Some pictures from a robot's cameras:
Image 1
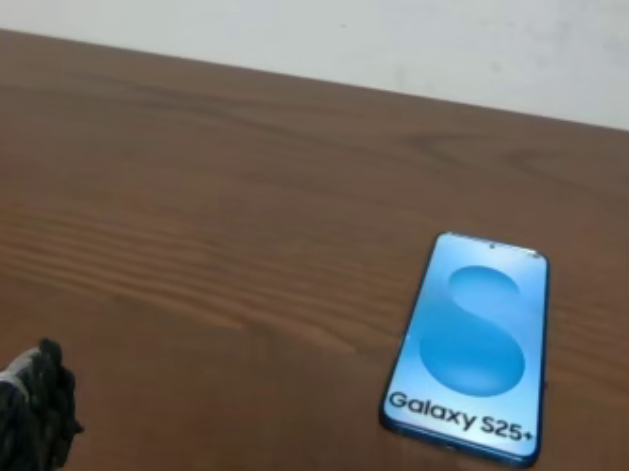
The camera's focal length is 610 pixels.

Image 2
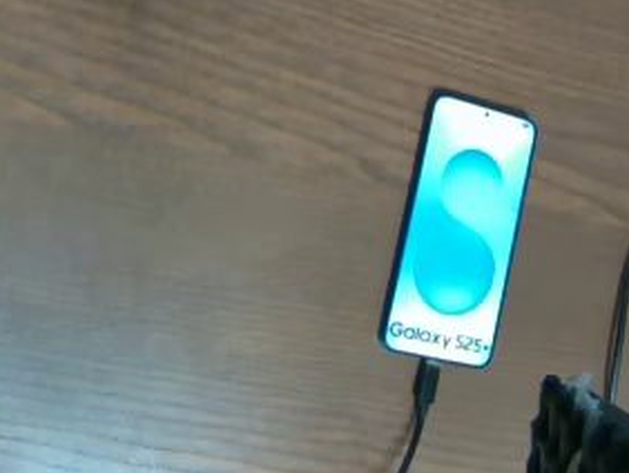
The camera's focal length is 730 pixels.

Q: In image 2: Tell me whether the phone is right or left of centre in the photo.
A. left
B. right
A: B
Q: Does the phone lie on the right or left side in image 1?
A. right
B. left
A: A
